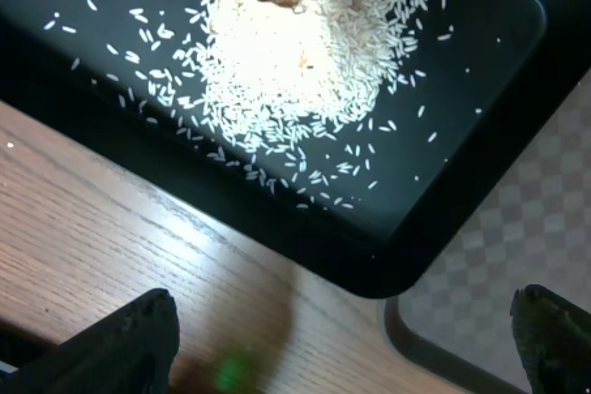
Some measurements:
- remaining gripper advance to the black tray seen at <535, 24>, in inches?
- 6 in
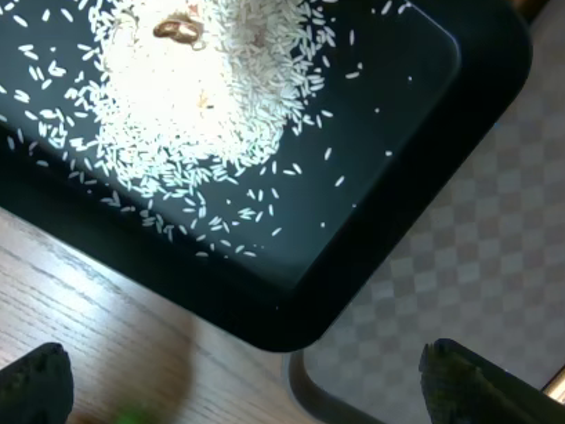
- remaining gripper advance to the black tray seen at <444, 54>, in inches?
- 6 in
